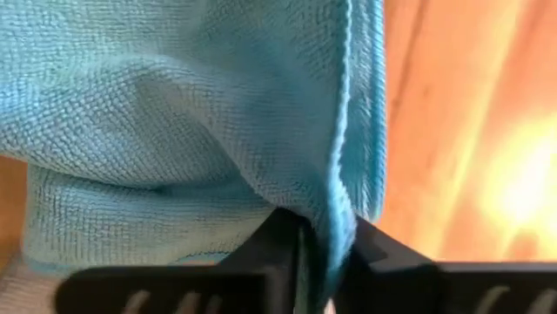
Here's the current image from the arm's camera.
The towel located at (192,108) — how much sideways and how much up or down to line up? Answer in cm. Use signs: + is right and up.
(-4.2, +3.7)
